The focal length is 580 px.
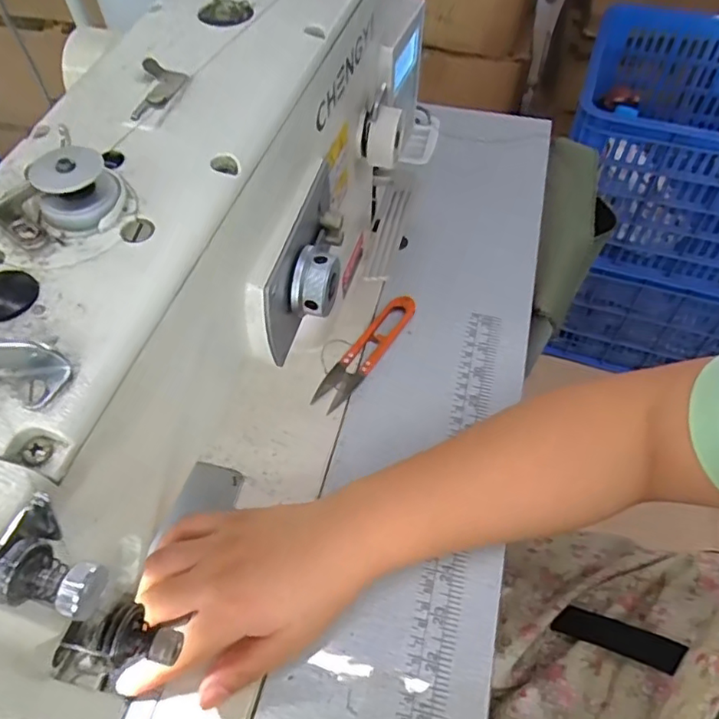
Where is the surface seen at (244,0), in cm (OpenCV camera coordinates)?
(-5.9, -18.6, 29.9)

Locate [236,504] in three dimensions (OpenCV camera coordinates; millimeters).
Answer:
(-82, 97, 387)

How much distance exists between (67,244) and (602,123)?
942 millimetres

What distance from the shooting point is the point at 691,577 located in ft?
1.567

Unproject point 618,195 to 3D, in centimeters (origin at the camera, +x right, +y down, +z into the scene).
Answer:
(46.4, -29.5, 103.8)

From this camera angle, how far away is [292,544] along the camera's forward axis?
0.319 meters

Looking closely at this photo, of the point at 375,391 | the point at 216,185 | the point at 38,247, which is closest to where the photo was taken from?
the point at 38,247

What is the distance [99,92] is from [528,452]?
0.283m

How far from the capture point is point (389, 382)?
0.440 meters

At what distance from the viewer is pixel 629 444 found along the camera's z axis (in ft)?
1.094

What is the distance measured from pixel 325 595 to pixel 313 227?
0.670ft

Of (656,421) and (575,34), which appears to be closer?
(656,421)

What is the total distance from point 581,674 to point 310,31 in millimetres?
484

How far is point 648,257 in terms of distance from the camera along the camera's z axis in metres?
1.106

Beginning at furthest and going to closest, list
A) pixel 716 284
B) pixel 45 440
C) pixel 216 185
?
pixel 716 284 → pixel 216 185 → pixel 45 440

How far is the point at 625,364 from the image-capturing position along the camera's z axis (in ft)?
4.341

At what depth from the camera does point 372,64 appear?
14.88 inches

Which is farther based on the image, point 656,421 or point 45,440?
point 656,421

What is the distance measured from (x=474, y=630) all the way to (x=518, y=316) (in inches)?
10.07

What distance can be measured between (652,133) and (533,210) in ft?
1.634

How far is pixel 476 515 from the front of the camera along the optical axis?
33.2cm

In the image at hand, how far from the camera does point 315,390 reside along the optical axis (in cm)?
43.4

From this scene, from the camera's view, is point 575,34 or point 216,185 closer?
point 216,185
